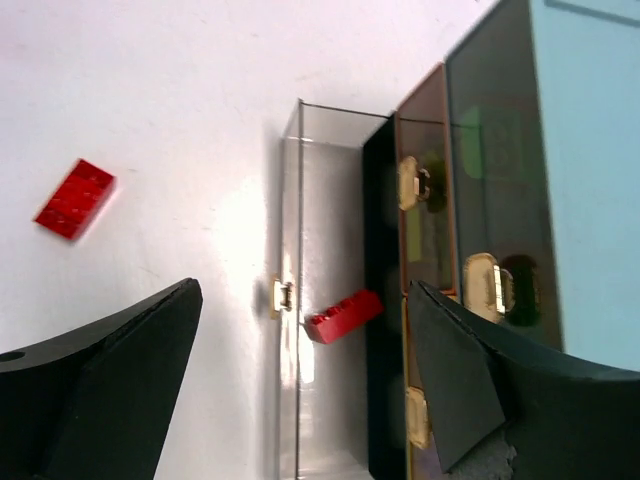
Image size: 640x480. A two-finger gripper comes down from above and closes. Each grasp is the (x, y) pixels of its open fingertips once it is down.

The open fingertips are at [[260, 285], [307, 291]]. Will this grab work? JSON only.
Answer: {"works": true}

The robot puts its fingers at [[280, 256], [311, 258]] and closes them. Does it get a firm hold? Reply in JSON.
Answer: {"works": true}

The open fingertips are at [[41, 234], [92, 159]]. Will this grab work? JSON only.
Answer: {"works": true}

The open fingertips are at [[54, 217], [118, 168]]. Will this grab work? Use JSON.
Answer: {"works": false, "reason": "finger_hits_object"}

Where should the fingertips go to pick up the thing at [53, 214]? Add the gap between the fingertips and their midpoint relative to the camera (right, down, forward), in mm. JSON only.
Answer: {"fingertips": [[49, 186], [110, 218]], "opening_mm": 55, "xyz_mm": [-205, -37, 332]}

